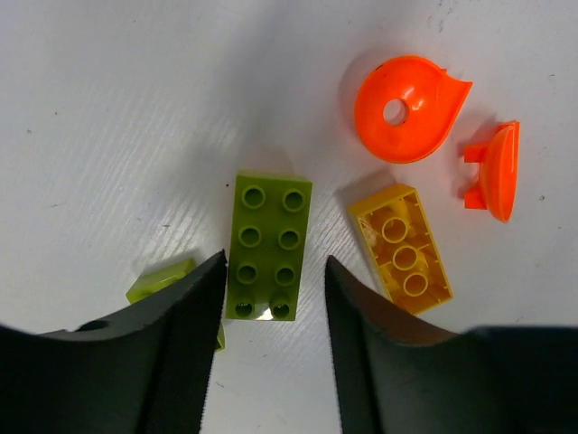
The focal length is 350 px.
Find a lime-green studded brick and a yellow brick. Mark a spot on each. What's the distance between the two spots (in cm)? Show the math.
Lime-green studded brick: pixel (266, 247), depth ≈ 14.5 cm
Yellow brick: pixel (406, 247), depth ≈ 17.3 cm
Offset across the image ≈ 6.7 cm
Depth offset = 17.3 - 14.5 = 2.8 cm
Total distance = sqrt(offset across the image^2 + depth offset^2) = sqrt(6.7^2 + 2.8^2) = 7.3 cm
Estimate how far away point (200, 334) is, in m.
0.106
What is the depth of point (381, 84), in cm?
15.6
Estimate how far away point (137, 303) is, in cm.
9.3
